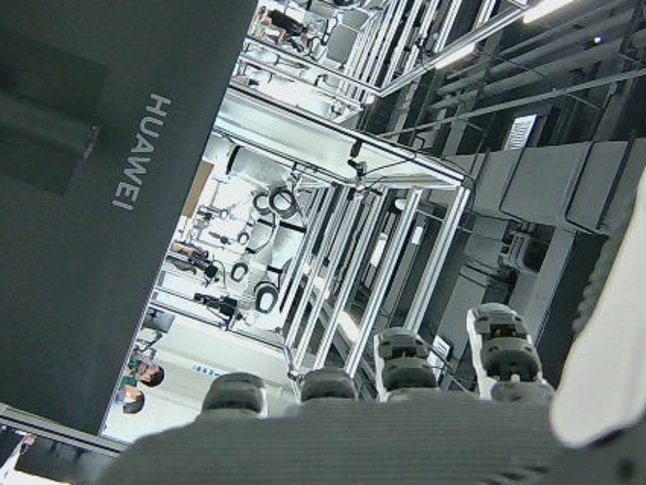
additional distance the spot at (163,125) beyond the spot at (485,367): 0.458 m
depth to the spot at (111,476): 0.092 m
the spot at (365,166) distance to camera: 2.210 m
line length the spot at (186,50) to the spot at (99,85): 0.082 m
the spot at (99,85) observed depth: 0.623 m
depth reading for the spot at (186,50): 0.623 m
